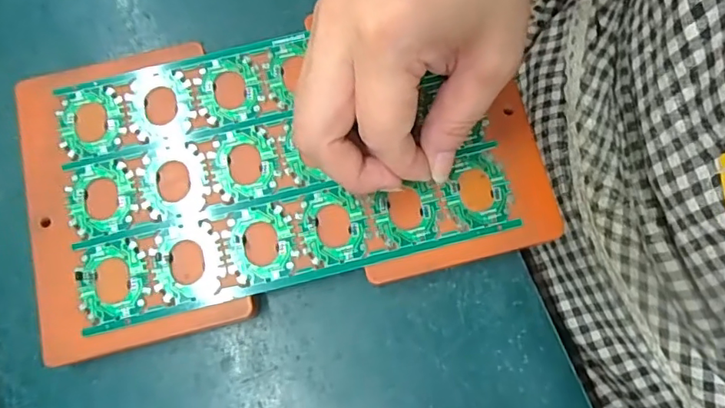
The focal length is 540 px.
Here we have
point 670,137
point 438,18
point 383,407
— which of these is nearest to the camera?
point 438,18

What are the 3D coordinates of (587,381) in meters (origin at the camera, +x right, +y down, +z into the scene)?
(0.131, 0.103, 0.311)

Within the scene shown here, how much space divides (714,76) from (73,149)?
0.271 metres

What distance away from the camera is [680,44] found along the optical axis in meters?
0.199

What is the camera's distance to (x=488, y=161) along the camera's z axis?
251 mm

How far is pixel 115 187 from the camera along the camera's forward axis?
0.837ft

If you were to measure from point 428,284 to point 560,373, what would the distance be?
0.071m

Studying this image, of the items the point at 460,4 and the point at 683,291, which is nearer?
the point at 460,4

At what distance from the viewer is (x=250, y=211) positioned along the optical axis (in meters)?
0.250

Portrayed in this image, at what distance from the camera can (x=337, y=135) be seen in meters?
0.209

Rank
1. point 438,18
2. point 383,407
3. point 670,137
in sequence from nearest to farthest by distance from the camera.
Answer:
1. point 438,18
2. point 670,137
3. point 383,407

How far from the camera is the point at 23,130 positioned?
0.862 feet

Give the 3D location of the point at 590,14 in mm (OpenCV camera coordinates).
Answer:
(138, -114, 319)

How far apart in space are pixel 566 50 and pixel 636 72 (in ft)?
0.312

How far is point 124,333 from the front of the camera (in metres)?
0.241

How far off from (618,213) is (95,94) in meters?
0.266

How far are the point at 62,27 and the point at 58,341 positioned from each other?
0.165 meters

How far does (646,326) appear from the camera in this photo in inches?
10.83

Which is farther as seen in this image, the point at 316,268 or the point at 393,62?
the point at 316,268

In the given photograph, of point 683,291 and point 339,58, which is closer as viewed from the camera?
point 339,58

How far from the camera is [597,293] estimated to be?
293mm

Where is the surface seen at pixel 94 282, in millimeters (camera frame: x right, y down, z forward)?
(-120, 35, 246)

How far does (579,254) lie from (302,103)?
0.596ft
